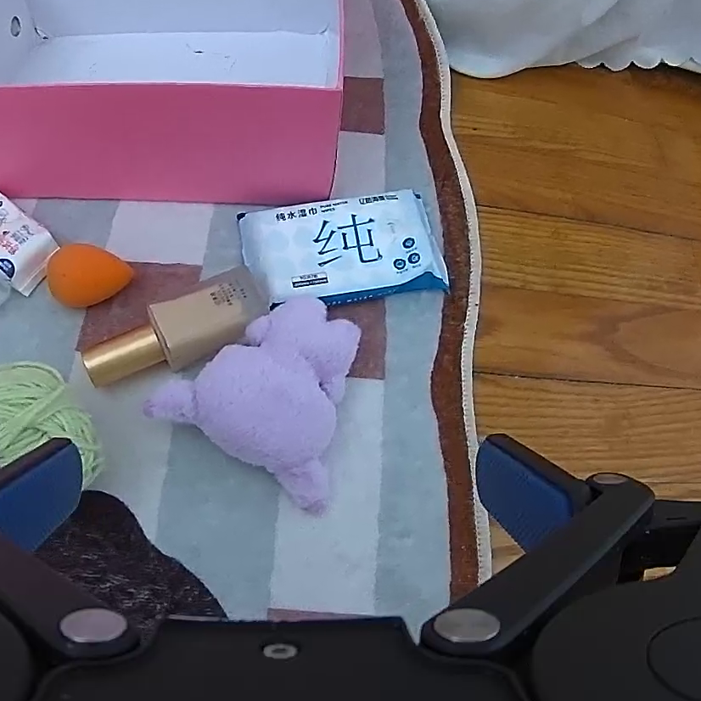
The estimated distance from the pink box located at x=174, y=66 to the blue-white wipes pack located at x=367, y=246 is 0.244 m.
The true width of the orange ball located at x=80, y=273 is 0.043 m.
Looking through the camera, the pink box located at x=174, y=66 is about 0.502 m away.
The purple plush toy located at x=264, y=403 is at a depth of 0.316 m.
The span of the blue-white wipes pack located at x=367, y=246 along its longest direction is 0.119 m.
